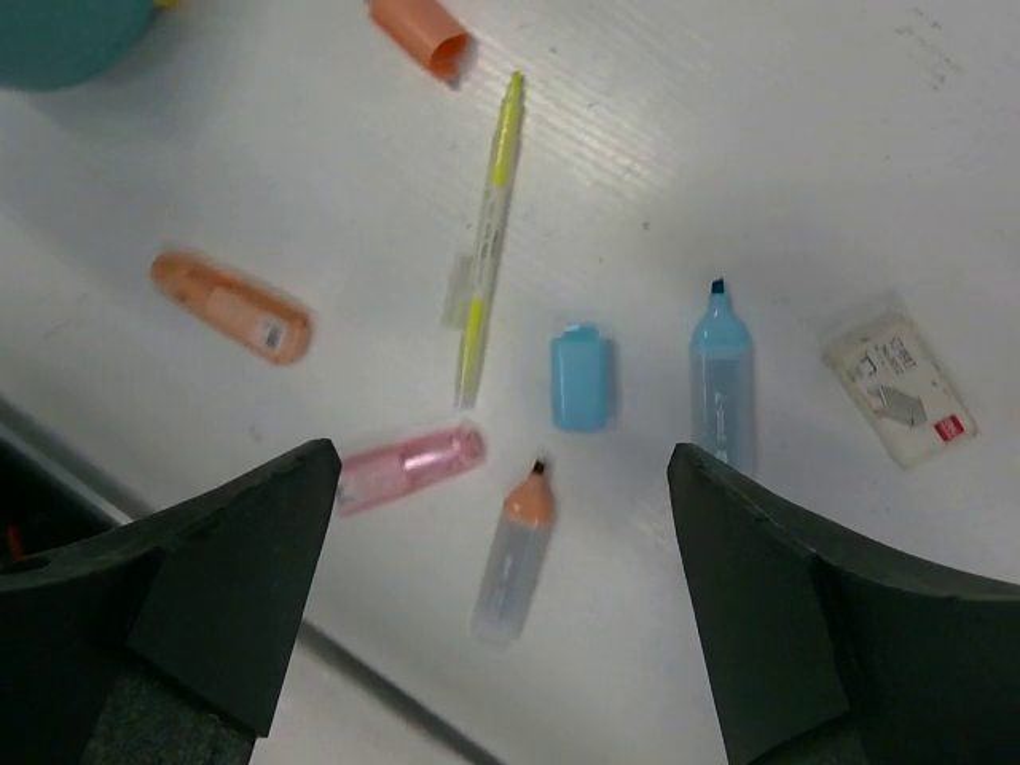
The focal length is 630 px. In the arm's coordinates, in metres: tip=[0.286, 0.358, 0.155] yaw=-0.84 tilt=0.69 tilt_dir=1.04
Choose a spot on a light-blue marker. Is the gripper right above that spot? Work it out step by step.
Light-blue marker: at (721, 341)
Where the gripper would land: (583, 361)
Offset right in the image ≈ 0.055 m
Offset up in the image ≈ 0.010 m
Image right, in the arm's axes = (cos(yaw), sin(yaw)) = (cos(-0.84), sin(-0.84)) = (0.667, -0.745)
Image up, in the arm's axes = (-sin(yaw), cos(yaw)) = (0.745, 0.667)
Move = offset right × image right + offset up × image up = 0.055 × (0.667, -0.745) + 0.010 × (0.745, 0.667) = (0.044, -0.034) m
New position = tip + move = (0.286, 0.358) + (0.044, -0.034) = (0.330, 0.324) m
Distance to move = √(0.044² + (-0.034)²) = 0.056 m
Lined up (within 0.02 m)? 0.056 ≥ 0.02, so no
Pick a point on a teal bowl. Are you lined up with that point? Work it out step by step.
Teal bowl: at (58, 43)
Where the gripper would land: (583, 361)
Offset right in the image ≈ -0.199 m
Offset up in the image ≈ 0.124 m
Image right, in the arm's axes = (cos(yaw), sin(yaw)) = (cos(-0.84), sin(-0.84)) = (0.667, -0.745)
Image up, in the arm's axes = (-sin(yaw), cos(yaw)) = (0.745, 0.667)
Move = offset right × image right + offset up × image up = -0.199 × (0.667, -0.745) + 0.124 × (0.745, 0.667) = (-0.040, 0.231) m
New position = tip + move = (0.286, 0.358) + (-0.040, 0.231) = (0.246, 0.589) m
Distance to move = √((-0.040)² + 0.231²) = 0.234 m
Lined up (within 0.02 m)? 0.234 ≥ 0.02, so no
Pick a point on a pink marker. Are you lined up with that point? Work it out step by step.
Pink marker: at (376, 477)
Where the gripper would land: (583, 361)
Offset right in the image ≈ -0.100 m
Offset up in the image ≈ -0.062 m
Image right, in the arm's axes = (cos(yaw), sin(yaw)) = (cos(-0.84), sin(-0.84)) = (0.667, -0.745)
Image up, in the arm's axes = (-sin(yaw), cos(yaw)) = (0.745, 0.667)
Move = offset right × image right + offset up × image up = -0.100 × (0.667, -0.745) + (-0.062) × (0.745, 0.667) = (-0.113, 0.033) m
New position = tip + move = (0.286, 0.358) + (-0.113, 0.033) = (0.173, 0.391) m
Distance to move = √((-0.113)² + 0.033²) = 0.118 m
Lined up (within 0.02 m)? 0.118 ≥ 0.02, so no
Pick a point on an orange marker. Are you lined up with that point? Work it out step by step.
Orange marker: at (246, 309)
Where the gripper would land: (583, 361)
Offset right in the image ≈ -0.160 m
Offset up in the image ≈ 0.017 m
Image right, in the arm's axes = (cos(yaw), sin(yaw)) = (cos(-0.84), sin(-0.84)) = (0.667, -0.745)
Image up, in the arm's axes = (-sin(yaw), cos(yaw)) = (0.745, 0.667)
Move = offset right × image right + offset up × image up = -0.160 × (0.667, -0.745) + 0.017 × (0.745, 0.667) = (-0.094, 0.131) m
New position = tip + move = (0.286, 0.358) + (-0.094, 0.131) = (0.192, 0.489) m
Distance to move = √((-0.094)² + 0.131²) = 0.161 m
Lined up (within 0.02 m)? 0.161 ≥ 0.02, so no
